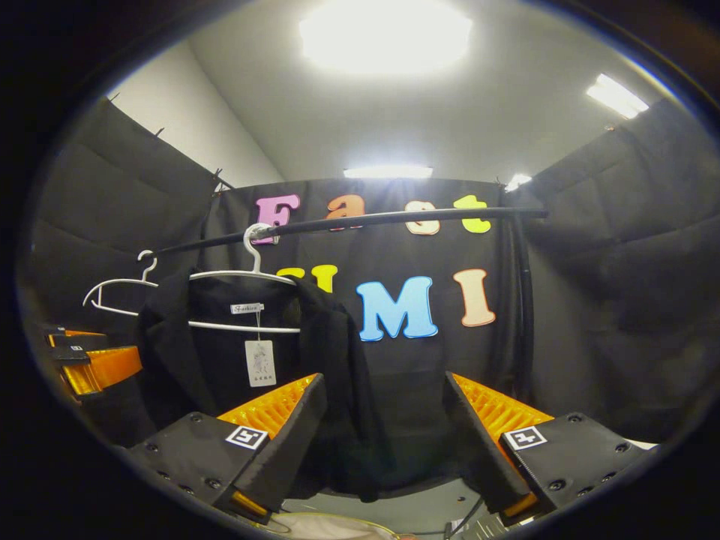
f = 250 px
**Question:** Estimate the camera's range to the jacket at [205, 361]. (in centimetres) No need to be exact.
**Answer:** 31 centimetres

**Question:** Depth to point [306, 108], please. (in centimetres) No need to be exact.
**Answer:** 177 centimetres

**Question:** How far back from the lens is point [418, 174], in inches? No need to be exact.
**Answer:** 105 inches

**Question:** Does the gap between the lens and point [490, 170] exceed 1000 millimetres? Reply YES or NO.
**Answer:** YES

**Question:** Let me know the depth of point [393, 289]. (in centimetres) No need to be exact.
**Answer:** 110 centimetres

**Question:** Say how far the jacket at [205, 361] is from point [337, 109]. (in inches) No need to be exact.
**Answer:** 95 inches

